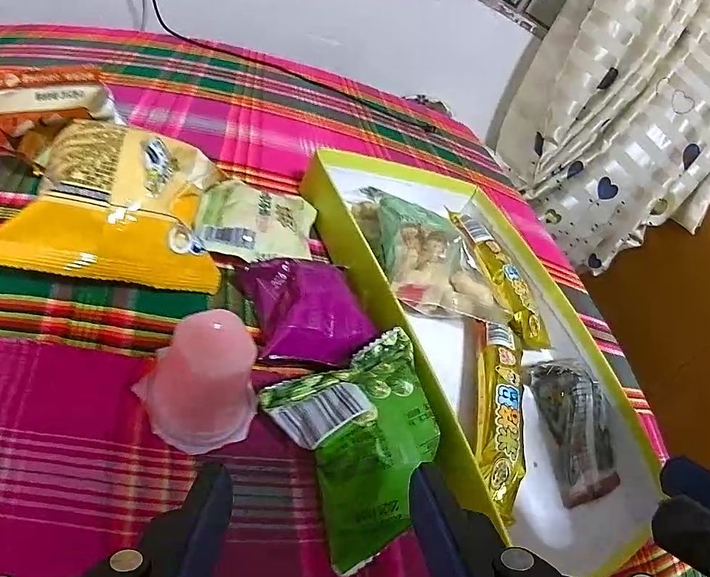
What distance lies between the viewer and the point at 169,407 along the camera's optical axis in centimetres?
14.2

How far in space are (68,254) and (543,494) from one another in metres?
0.246

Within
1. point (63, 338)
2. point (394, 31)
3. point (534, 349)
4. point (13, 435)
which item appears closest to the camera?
point (13, 435)

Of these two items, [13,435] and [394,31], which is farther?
[394,31]

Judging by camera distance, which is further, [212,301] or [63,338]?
[212,301]

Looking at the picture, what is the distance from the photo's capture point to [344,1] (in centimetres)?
63.1

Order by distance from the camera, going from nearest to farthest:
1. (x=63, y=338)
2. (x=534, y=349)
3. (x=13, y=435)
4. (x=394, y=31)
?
(x=13, y=435) < (x=63, y=338) < (x=534, y=349) < (x=394, y=31)

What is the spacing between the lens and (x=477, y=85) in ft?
2.532

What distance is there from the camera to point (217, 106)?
35.4 centimetres

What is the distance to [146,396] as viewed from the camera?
15.1cm

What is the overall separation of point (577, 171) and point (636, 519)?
2.453ft

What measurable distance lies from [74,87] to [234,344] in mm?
146

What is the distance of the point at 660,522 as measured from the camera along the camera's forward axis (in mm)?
107

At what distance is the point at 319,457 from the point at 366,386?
3.0 cm

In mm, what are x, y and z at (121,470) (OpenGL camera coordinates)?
(-80, -61, -129)

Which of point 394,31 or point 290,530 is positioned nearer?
point 290,530

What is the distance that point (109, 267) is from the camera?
0.535ft

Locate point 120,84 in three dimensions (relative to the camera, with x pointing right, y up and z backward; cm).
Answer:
(-19.7, 18.8, -32.7)

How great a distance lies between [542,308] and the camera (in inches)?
11.87

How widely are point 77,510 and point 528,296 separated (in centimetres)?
27.2

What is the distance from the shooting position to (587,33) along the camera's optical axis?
60.4 cm

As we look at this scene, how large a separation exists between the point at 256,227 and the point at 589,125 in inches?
30.19

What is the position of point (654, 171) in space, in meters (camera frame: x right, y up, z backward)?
(0.629, 0.271, -0.773)
